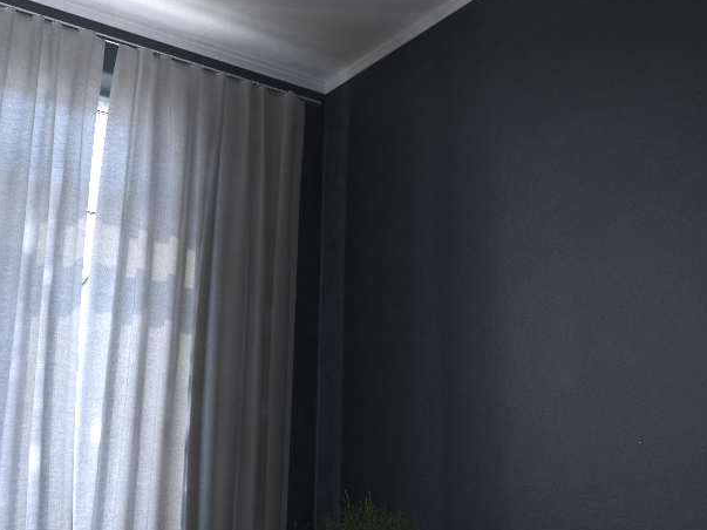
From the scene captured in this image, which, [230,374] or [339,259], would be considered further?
[339,259]

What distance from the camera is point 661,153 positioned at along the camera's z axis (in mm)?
3311

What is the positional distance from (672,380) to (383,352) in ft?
4.83

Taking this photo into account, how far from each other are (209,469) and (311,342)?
856 millimetres

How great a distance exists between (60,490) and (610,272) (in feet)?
6.71

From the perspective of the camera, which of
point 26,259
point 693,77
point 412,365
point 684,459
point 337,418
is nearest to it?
point 684,459

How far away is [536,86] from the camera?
12.6 ft

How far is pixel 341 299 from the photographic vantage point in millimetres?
4685

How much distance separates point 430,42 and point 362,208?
0.79 meters

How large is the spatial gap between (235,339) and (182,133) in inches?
35.8

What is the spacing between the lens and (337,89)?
199 inches

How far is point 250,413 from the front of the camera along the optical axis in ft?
13.9

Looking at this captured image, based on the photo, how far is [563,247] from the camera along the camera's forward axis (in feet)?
11.8

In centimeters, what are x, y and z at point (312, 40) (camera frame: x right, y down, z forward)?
(-19, -103, 472)

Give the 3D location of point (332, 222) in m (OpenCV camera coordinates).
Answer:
(-0.10, -0.20, 4.87)

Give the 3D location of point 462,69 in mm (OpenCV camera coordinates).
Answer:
(448, -802, 4246)

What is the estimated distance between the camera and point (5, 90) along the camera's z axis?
3970 millimetres

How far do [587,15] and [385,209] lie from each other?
1266mm

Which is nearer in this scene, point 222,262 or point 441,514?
point 441,514

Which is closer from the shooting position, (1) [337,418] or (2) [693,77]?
(2) [693,77]

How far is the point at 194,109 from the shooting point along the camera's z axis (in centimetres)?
441

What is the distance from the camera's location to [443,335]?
405 centimetres

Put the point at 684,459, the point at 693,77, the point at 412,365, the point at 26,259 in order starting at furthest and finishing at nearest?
the point at 412,365 > the point at 26,259 > the point at 693,77 > the point at 684,459
